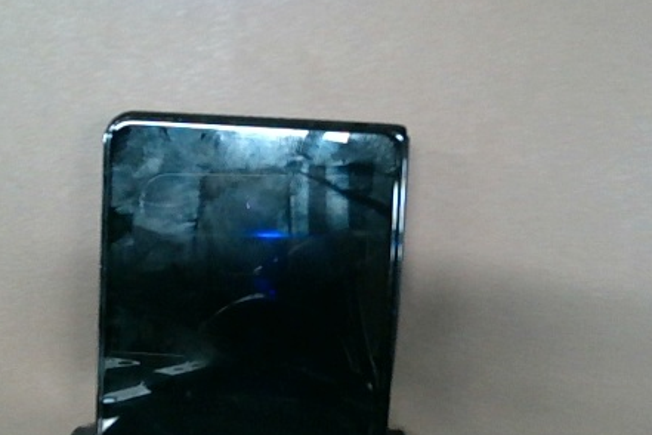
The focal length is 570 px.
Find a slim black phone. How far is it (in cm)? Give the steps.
Location: (253, 238)
Edges: (101, 353), (390, 367)
Size in the image = sqrt((390 - 101)^2 + (367 - 353)^2) = 289 px
Physical size ≈ 7.1 cm
Distance = focal length * physical size / size in the image = 570 * 7.1 / 289 = 14.0 cm
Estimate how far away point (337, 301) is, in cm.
13.8
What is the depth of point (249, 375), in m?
0.140
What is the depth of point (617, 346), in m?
0.146
